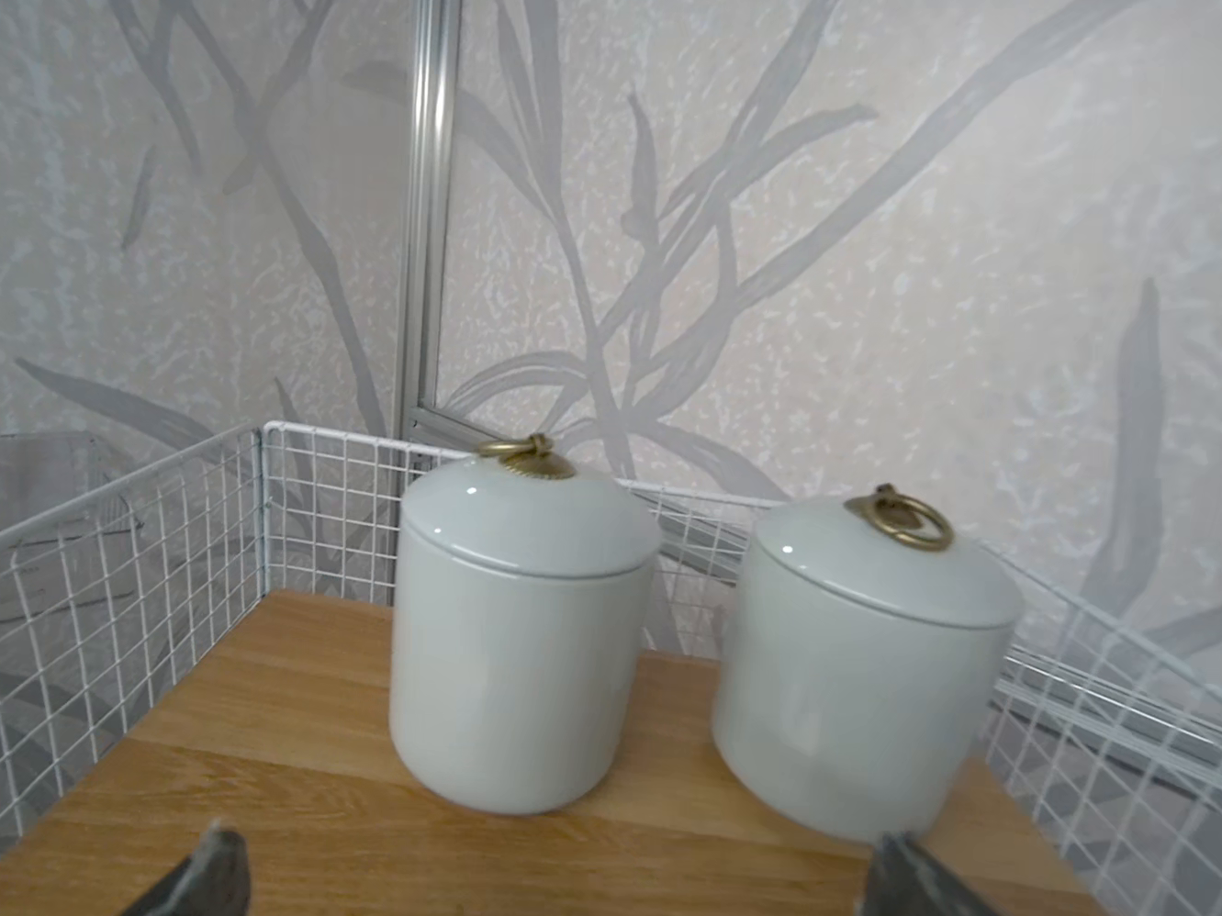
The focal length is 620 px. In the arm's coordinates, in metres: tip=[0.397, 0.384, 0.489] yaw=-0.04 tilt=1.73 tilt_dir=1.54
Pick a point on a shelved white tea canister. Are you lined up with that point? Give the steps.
Shelved white tea canister: at (528, 548)
Where the gripper would land if it went straight down: below the picture
Error right in the picture ≈ -0.009 m
Error up in the picture ≈ 0.075 m
Picture right, in the arm's axes = (cos(yaw), sin(yaw)) = (cos(-0.04), sin(-0.04)) = (0.999, -0.040)
Picture up, in the arm's axes = (-sin(yaw), cos(yaw)) = (0.040, 0.999)
Move = error right · picture right + error up · picture up = -0.009 · (0.999, -0.040) + 0.075 · (0.040, 0.999) = (-0.006, 0.075) m
Target = tip + move = (0.397, 0.384) + (-0.006, 0.075) = (0.391, 0.459) m
Distance to move = √((-0.006)² + 0.075²) = 0.075 m
Lined up (within 0.02 m)? 0.075 ≥ 0.02, so no
